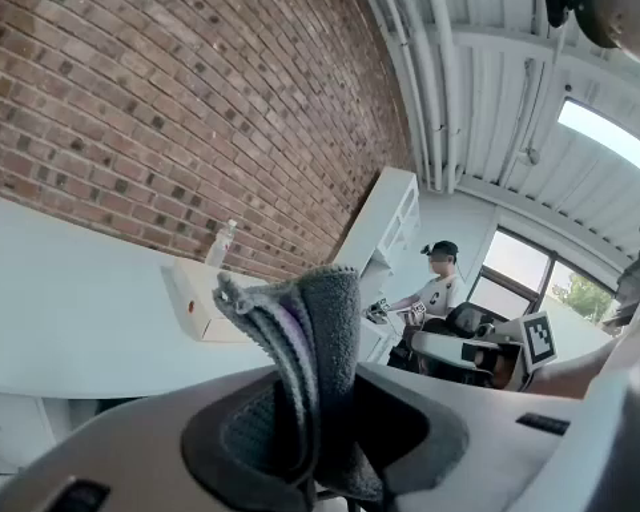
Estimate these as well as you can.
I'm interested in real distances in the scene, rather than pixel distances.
Can you measure the point at <483, 301> to the point at <409, 189>? A rough figure will do. Answer: 187 cm.
Judging by depth only, is the point at <173, 309> nearer to the viewer than the point at <439, 198>? Answer yes or no. Answer: Yes.
What's the depth to the point at <433, 303>? A rough figure will do. Answer: 135 cm.
